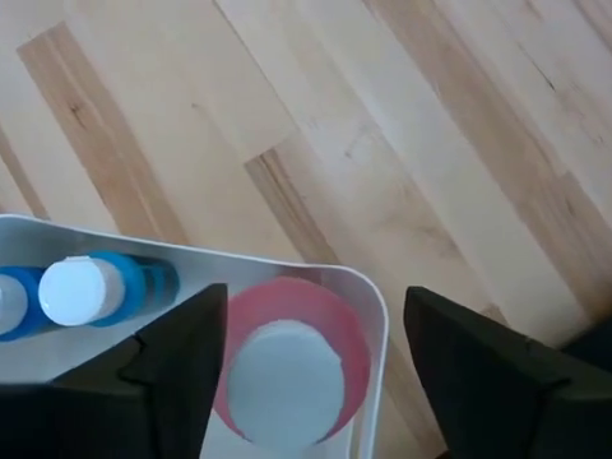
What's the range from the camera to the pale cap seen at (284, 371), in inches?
3.7 in
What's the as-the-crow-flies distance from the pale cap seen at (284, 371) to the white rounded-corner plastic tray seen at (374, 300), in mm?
96 mm
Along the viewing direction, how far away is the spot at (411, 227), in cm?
26.9 cm
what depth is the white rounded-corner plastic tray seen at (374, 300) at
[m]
0.183 m
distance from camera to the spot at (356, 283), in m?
0.188 m
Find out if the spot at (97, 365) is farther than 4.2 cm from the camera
yes
